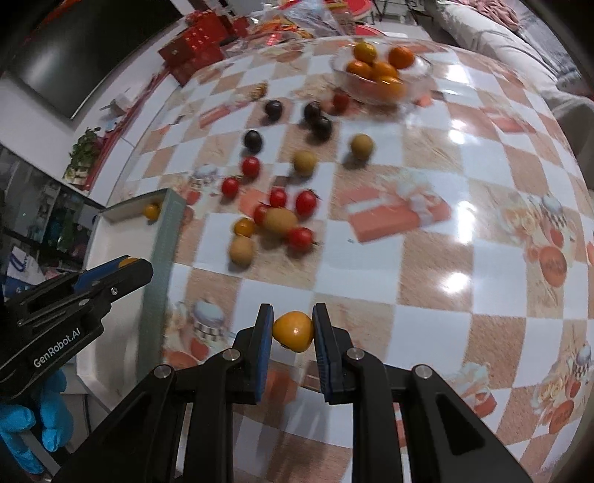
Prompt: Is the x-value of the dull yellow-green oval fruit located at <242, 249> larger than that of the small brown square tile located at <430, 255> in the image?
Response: no

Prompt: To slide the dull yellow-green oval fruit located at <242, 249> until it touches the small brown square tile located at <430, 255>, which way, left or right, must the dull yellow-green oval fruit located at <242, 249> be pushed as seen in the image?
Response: right

